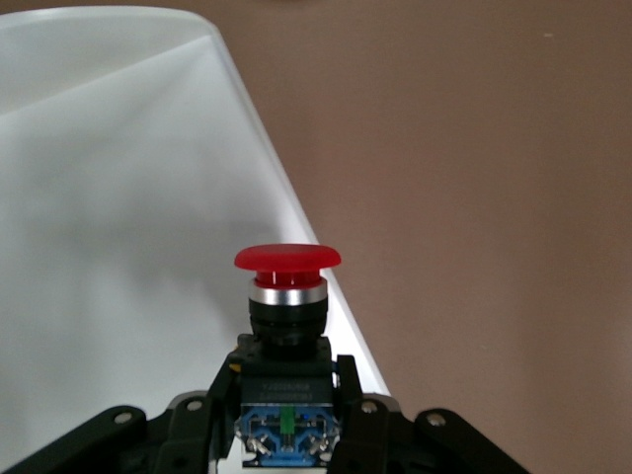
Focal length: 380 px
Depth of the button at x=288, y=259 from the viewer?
roughly 14.1 centimeters
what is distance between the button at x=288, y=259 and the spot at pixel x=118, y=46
roughly 15.7 centimeters
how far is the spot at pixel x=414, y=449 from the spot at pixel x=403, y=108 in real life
roughly 32.6 centimeters
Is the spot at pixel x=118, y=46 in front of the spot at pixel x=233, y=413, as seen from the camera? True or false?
false
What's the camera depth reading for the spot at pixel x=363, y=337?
roughly 36.8 centimeters
